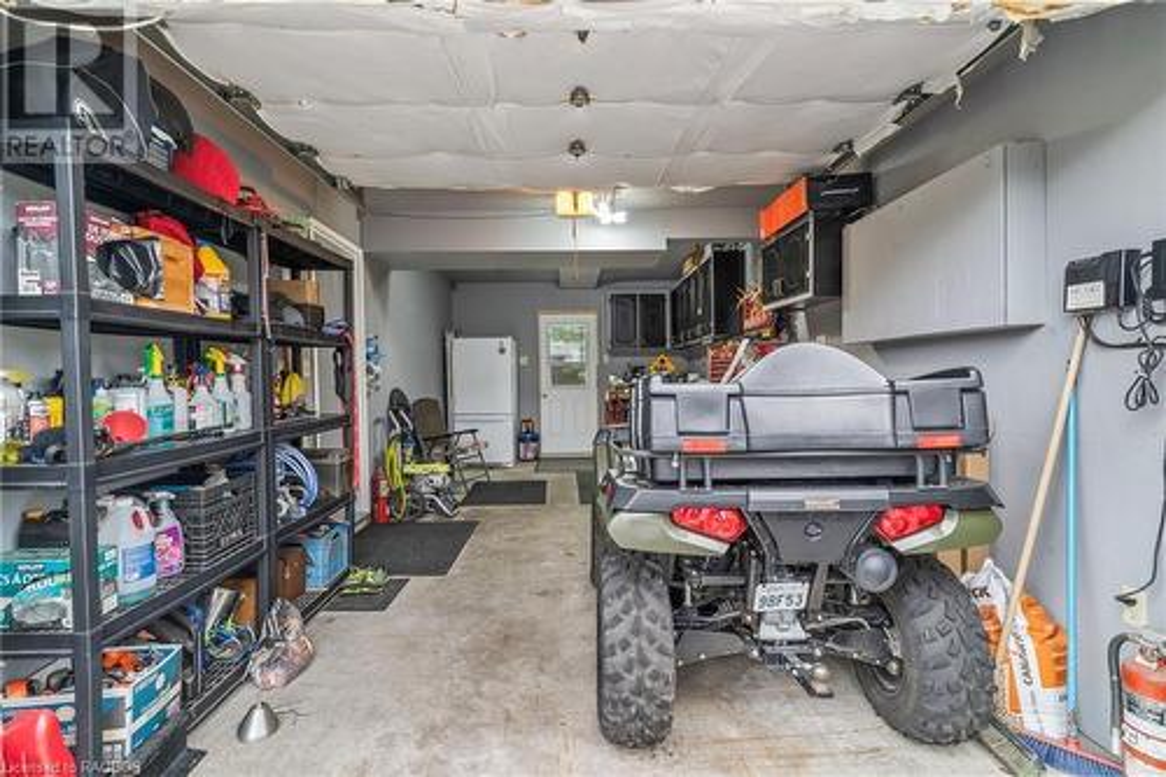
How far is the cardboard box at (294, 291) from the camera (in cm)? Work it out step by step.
Edge pixels: (269, 288), (319, 292)
Real size ≈ 24.2 cm
Size in the image = √((319 − 269)² + (292 − 288)²) = 50 px
Focal length ≈ 560 px
Distance = focal length × real size / size in the image = 560 × 24.2 / 50 = 271.0 cm
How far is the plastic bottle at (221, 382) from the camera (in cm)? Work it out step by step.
Edge pixels: (215, 346), (226, 427)
Real size ≈ 31.3 cm
Size in the image = √((226 − 215)² + (427 − 346)²) = 82 px
Distance = focal length × real size / size in the image = 560 × 31.3 / 82 = 213.8 cm
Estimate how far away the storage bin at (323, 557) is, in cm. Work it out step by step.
Edge pixels: (326, 523), (326, 589)
Real size ≈ 34.1 cm
Size in the image = 589 − 523 = 66 px
Distance = focal length × real size / size in the image = 560 × 34.1 / 66 = 289.3 cm
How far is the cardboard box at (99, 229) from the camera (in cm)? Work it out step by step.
Edge pixels: (13, 230), (126, 230)
Real size ≈ 28.9 cm
Size in the image = 126 − 13 = 113 px
Distance = focal length × real size / size in the image = 560 × 28.9 / 113 = 143.2 cm
